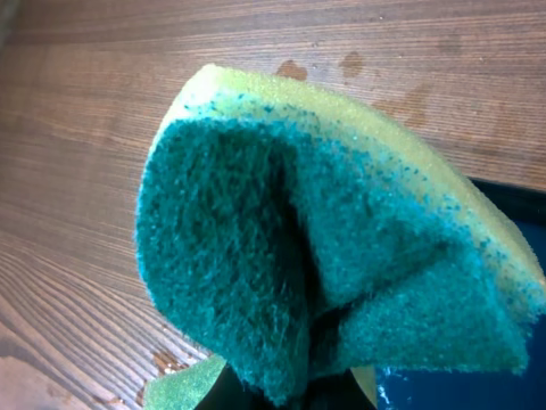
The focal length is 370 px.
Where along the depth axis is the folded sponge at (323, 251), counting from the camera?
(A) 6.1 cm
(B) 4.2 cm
(A) 6.1 cm
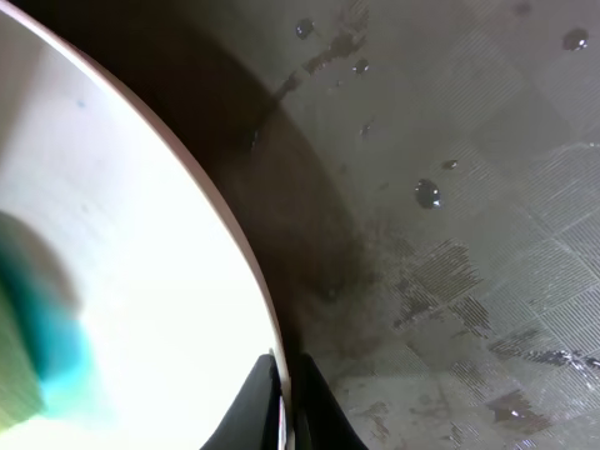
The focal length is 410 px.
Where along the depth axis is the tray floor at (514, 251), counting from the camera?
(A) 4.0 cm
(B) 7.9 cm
(B) 7.9 cm
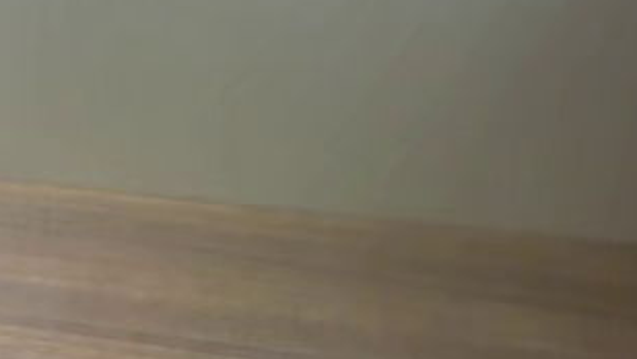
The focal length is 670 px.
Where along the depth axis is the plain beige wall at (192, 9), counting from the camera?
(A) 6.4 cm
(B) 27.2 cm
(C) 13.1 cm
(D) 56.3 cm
(D) 56.3 cm
